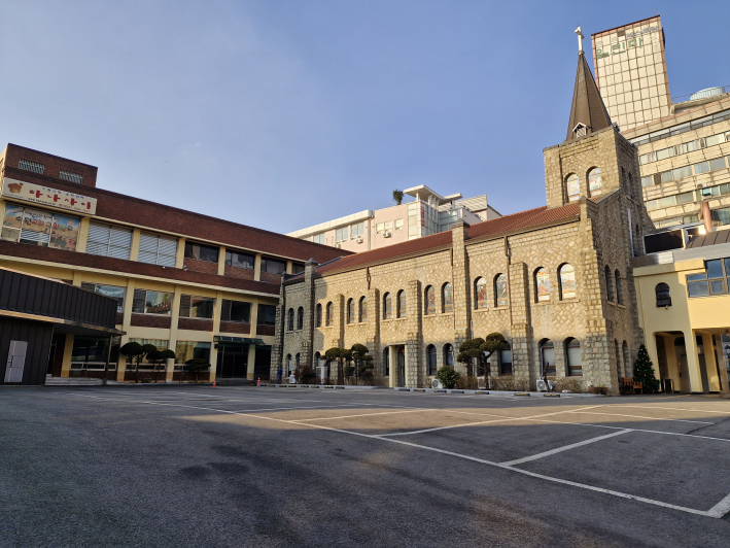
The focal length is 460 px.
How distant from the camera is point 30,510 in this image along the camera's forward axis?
3.98m

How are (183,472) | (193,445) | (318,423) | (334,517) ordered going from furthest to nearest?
1. (318,423)
2. (193,445)
3. (183,472)
4. (334,517)

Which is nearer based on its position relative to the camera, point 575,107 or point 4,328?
point 4,328

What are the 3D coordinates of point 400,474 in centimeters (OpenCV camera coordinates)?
(44, 253, 574)

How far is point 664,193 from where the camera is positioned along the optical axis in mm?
50677

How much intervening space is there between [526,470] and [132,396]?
13963 millimetres

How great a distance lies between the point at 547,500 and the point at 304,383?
31.8m

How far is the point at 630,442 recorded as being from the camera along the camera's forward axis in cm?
836

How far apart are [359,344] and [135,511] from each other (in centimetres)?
2852

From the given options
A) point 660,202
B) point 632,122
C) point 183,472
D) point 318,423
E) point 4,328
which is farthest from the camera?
point 632,122

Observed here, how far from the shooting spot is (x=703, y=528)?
4359 millimetres

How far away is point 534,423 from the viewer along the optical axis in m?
10.3

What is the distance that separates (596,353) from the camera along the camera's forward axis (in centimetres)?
2181

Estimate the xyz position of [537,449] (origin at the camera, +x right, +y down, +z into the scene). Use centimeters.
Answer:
(287, 292, 756)

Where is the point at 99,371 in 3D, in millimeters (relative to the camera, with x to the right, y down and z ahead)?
(-18890, 6927, 32430)

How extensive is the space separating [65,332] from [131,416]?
23.4m

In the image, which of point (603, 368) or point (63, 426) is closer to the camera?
point (63, 426)

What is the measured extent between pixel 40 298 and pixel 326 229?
189 ft

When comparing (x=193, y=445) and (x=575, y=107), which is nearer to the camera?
(x=193, y=445)

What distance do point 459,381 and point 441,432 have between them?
18.1 metres

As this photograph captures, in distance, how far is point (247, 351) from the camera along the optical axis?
1634 inches

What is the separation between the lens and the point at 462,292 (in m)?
27.8

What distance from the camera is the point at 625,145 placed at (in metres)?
28.9
